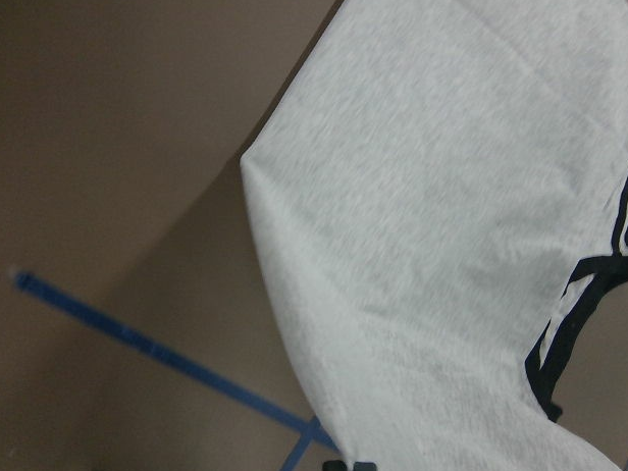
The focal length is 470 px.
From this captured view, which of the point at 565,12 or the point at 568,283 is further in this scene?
the point at 568,283

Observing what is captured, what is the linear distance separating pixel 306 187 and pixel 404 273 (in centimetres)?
10.3

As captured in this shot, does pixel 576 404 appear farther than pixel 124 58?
Yes

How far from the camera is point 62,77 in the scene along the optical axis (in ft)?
0.877

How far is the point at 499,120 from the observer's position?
0.378 m

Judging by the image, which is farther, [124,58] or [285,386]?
[285,386]

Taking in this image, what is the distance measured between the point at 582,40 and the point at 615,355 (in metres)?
0.316

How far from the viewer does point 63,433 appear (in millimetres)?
303

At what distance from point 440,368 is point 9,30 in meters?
0.363

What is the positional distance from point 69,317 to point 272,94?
189 millimetres

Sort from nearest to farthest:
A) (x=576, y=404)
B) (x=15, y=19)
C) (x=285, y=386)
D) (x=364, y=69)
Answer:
1. (x=15, y=19)
2. (x=364, y=69)
3. (x=285, y=386)
4. (x=576, y=404)

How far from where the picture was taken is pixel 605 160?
43.0 centimetres

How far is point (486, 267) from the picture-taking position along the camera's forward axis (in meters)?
0.396

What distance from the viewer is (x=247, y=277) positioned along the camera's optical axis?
32.7 cm

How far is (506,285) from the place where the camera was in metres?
0.408

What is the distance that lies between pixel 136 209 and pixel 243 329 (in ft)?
0.360

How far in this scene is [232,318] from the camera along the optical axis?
0.330 meters

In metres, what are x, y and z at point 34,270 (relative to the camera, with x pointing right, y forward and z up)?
(-0.165, 0.280, -0.021)

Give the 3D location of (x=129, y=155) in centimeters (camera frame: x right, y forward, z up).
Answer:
(-11.1, 28.7, 4.8)

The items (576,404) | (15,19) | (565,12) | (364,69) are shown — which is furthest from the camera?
(576,404)

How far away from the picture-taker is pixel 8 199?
26.8cm

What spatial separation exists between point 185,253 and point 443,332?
8.38 inches

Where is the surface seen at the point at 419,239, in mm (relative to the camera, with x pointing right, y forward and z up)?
(81, 366, -3)
